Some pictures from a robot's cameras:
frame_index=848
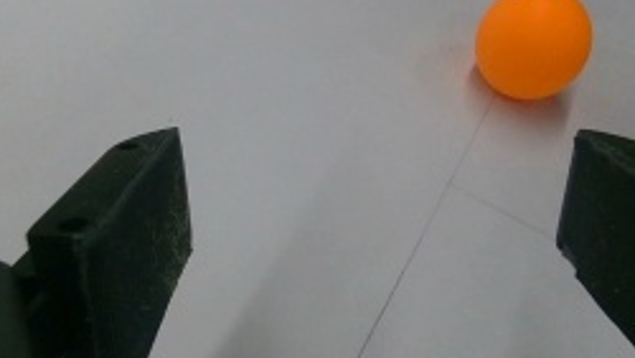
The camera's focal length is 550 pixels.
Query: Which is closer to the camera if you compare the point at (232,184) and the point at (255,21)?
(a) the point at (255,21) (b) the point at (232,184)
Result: b
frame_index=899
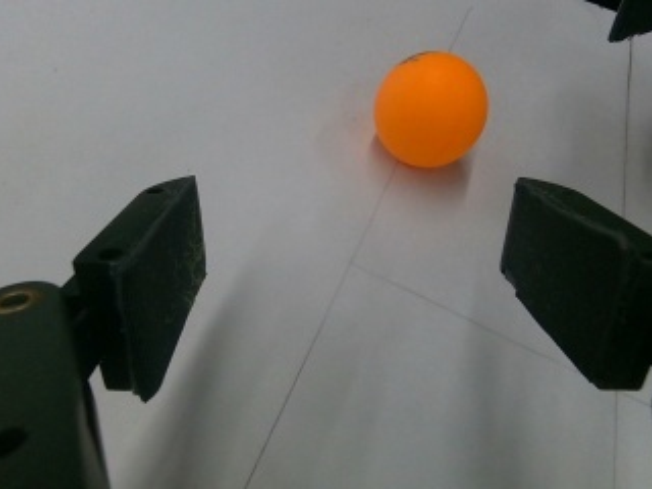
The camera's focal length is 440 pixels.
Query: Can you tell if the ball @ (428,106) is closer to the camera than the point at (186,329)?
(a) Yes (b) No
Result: b
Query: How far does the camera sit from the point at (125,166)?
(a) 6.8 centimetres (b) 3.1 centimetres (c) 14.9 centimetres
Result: c
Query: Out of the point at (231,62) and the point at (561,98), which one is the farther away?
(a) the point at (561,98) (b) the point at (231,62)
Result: a
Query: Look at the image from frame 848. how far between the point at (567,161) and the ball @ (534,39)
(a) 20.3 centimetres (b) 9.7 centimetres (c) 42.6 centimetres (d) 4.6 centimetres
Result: d
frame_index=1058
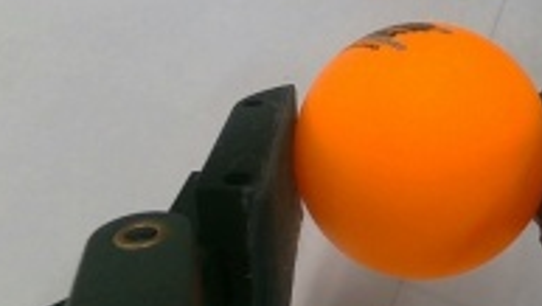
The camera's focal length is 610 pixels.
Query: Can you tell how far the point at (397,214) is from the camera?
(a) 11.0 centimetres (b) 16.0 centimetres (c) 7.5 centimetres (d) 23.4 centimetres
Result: c
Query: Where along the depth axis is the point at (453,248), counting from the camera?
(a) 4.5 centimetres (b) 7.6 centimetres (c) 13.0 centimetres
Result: b
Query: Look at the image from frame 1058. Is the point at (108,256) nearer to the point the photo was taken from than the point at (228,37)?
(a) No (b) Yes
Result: b
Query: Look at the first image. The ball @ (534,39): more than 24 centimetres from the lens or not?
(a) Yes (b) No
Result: b
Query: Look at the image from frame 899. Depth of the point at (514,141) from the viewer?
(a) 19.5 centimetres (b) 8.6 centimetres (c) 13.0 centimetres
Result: a
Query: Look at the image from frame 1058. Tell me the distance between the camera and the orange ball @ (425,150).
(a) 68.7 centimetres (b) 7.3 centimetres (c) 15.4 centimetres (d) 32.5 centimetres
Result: b
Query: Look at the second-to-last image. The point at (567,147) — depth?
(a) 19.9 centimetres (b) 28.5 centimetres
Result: a
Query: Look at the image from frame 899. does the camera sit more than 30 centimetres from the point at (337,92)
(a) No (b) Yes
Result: a
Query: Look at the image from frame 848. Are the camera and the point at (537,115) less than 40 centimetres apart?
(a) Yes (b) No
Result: a
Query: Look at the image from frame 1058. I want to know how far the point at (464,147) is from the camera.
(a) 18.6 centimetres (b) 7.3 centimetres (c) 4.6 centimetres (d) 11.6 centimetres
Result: b
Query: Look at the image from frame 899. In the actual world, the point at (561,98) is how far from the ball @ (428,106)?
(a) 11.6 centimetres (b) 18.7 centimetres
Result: a
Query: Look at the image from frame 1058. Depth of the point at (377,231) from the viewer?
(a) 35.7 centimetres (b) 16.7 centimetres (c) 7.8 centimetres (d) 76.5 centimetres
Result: c
